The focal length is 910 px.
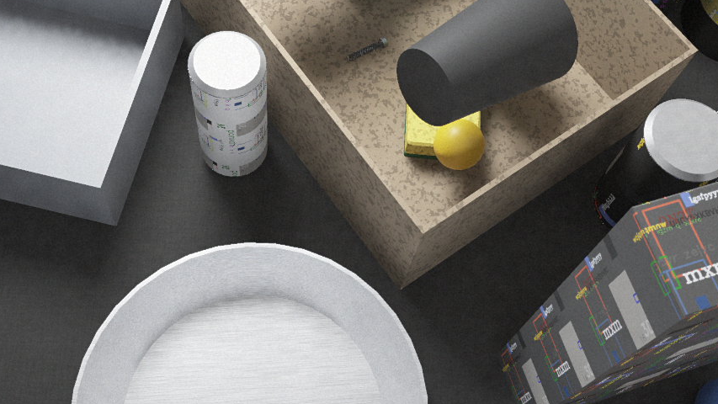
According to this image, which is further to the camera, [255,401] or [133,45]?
[133,45]

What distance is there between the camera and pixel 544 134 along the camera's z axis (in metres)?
0.770

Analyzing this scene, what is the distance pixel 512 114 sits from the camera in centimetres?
77.5

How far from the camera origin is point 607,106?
0.649m

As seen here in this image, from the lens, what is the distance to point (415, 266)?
26.36 inches

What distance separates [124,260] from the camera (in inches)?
27.49

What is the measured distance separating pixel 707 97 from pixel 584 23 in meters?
0.136

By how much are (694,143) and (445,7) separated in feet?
0.881

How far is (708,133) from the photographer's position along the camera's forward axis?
645mm

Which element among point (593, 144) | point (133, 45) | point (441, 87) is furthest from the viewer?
point (133, 45)

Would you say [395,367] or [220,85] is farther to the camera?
[395,367]

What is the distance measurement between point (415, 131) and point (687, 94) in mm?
257

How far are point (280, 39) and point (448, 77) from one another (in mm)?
234

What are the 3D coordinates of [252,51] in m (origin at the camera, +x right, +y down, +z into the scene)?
(-0.073, -0.103, 0.625)

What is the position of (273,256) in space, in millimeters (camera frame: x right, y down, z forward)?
(-62, 40, 670)

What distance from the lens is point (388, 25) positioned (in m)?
0.800

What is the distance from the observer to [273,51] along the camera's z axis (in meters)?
0.656
